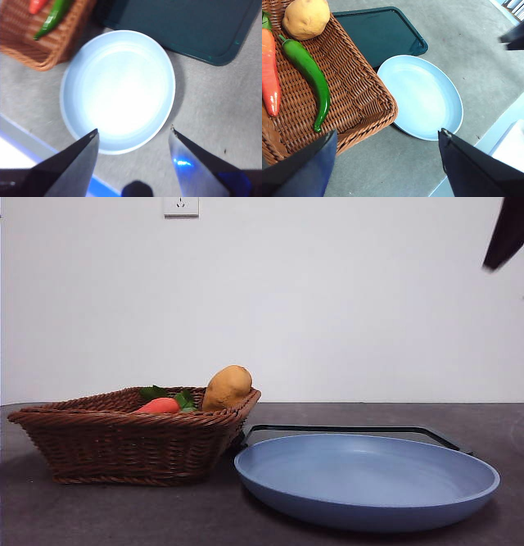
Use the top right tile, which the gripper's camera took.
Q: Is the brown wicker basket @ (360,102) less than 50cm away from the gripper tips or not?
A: Yes
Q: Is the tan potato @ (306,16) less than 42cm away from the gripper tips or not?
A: Yes
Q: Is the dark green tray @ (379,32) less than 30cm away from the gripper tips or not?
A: No
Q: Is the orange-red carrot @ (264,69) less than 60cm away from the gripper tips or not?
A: Yes
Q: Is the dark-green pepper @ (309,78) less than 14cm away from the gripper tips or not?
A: No
